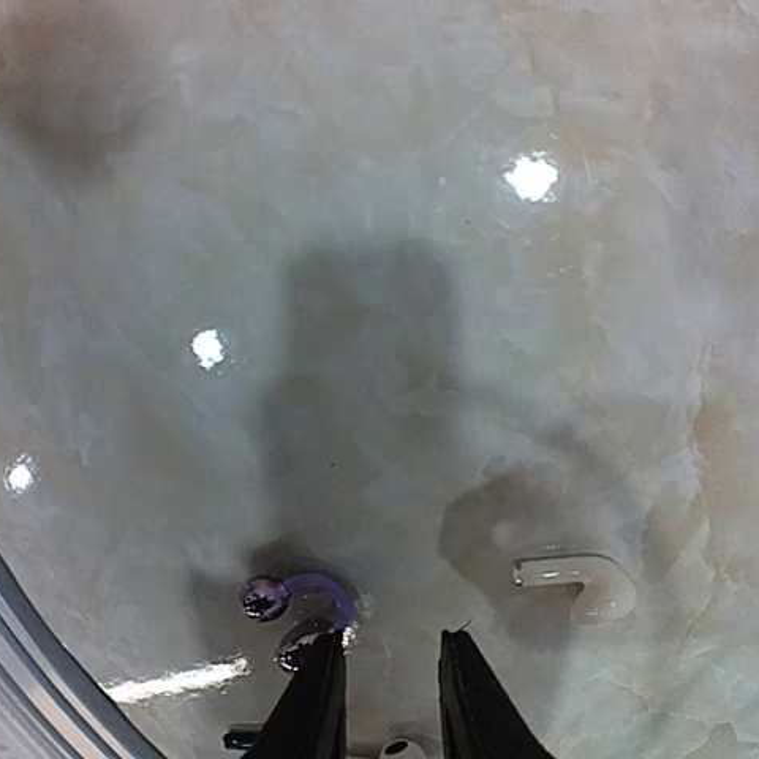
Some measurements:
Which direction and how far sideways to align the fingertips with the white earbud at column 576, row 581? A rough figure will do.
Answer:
Right 5 centimeters
